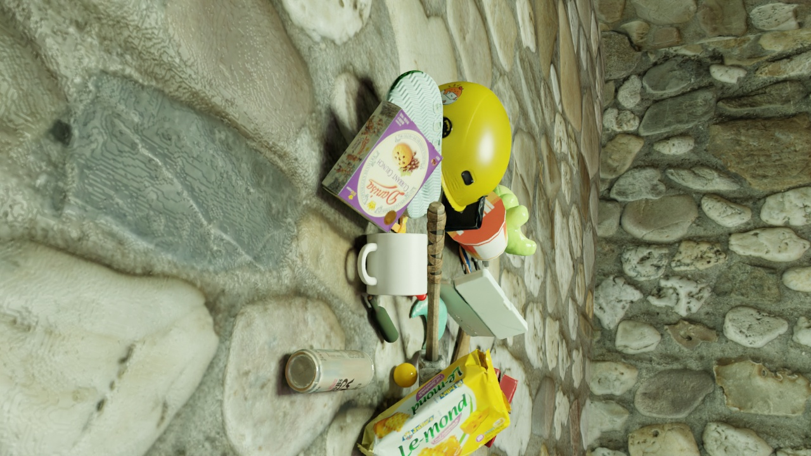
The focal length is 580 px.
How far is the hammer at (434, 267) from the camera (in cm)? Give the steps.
Opposite edges: (432, 202), (431, 377)
Physical size parallel to the image plane: about 28.6 cm
Size in the image = sqrt((432 - 431)^2 + (377 - 202)^2) = 175 px
Distance from the camera = focal length * physical size / size in the image = 580 * 28.6 / 175 = 94.8 cm
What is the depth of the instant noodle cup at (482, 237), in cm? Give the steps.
Opposite edges: (455, 241), (501, 198)
Physical size parallel to the image plane: about 13.0 cm
Size in the image = sqrt((501 - 455)^2 + (241 - 198)^2) = 63 px
Distance from the camera = focal length * physical size / size in the image = 580 * 13.0 / 63 = 119.7 cm
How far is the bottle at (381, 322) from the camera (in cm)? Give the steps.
Opposite edges: (368, 296), (394, 342)
Physical size parallel to the image plane: about 8.3 cm
Size in the image = sqrt((394 - 368)^2 + (342 - 296)^2) = 53 px
Distance from the camera = focal length * physical size / size in the image = 580 * 8.3 / 53 = 90.8 cm
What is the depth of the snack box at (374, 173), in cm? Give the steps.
Opposite edges: (417, 122), (352, 209)
Physical size parallel to the image plane: about 15.6 cm
Size in the image = sqrt((417 - 352)^2 + (209 - 122)^2) = 109 px
Distance from the camera = focal length * physical size / size in the image = 580 * 15.6 / 109 = 83.0 cm
